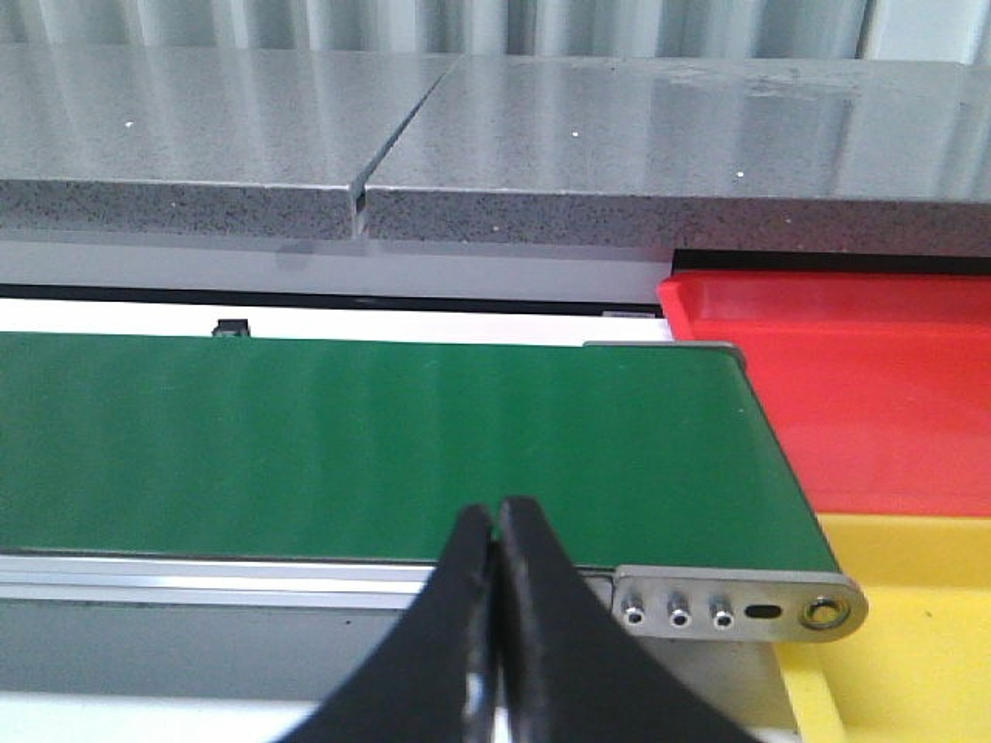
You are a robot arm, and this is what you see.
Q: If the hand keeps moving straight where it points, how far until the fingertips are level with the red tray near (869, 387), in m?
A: 0.341 meters
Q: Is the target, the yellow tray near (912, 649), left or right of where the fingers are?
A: right
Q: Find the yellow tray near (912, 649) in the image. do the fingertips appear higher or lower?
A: higher
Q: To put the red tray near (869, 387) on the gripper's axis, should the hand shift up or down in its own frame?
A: down
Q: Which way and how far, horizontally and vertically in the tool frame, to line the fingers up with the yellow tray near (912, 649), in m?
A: 0.163 meters right and 0.146 meters down
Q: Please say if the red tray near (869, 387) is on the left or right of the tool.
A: right
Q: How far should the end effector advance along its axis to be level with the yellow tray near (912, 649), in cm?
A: 14.8 centimeters
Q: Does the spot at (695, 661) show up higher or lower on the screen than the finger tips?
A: lower
